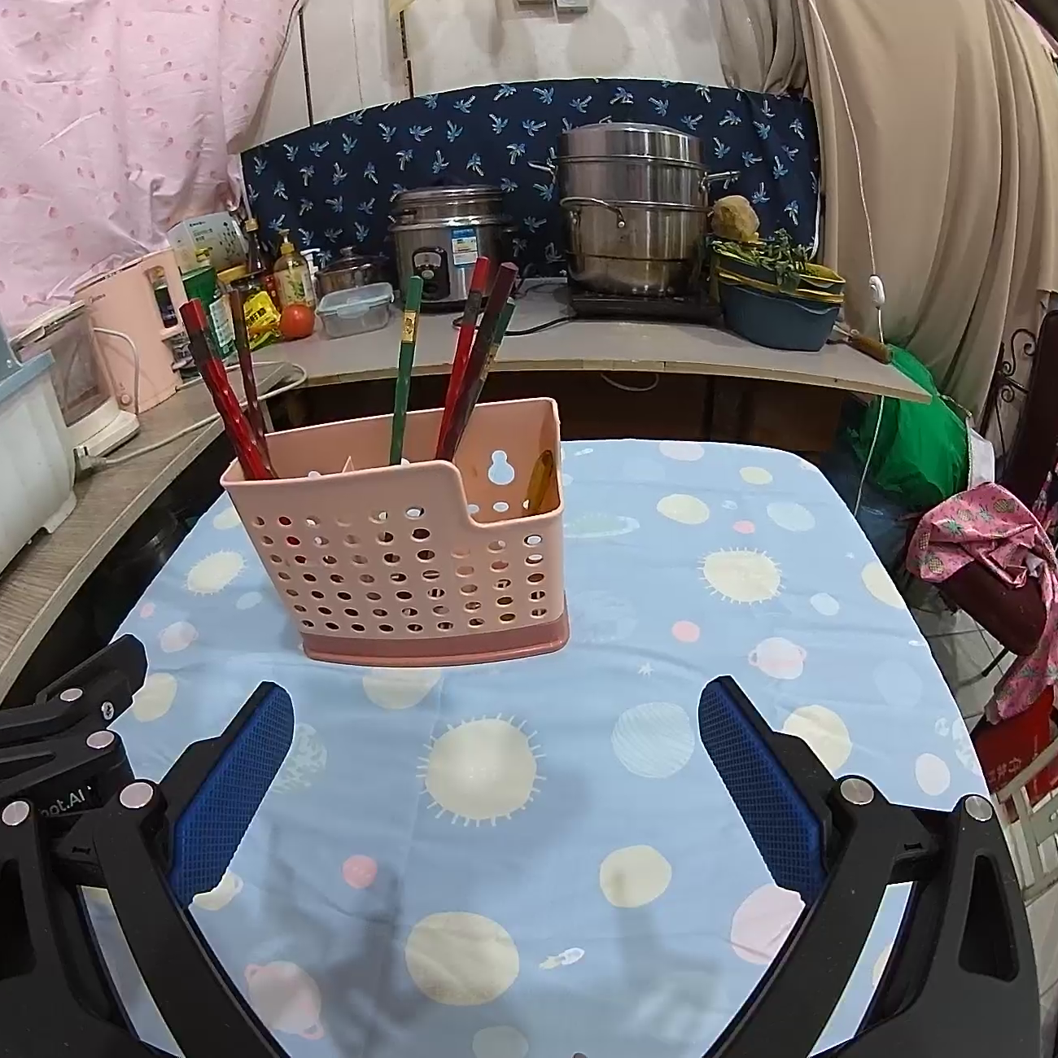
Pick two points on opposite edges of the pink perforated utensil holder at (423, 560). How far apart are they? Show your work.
Actual span ≈ 15.9 cm
Edge pixels: (386, 415), (413, 665)
Span in the image = √((413 - 386)² + (665 - 415)²) = 251 px
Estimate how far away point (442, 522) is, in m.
0.25
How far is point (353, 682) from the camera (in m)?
0.31
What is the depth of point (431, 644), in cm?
31.2
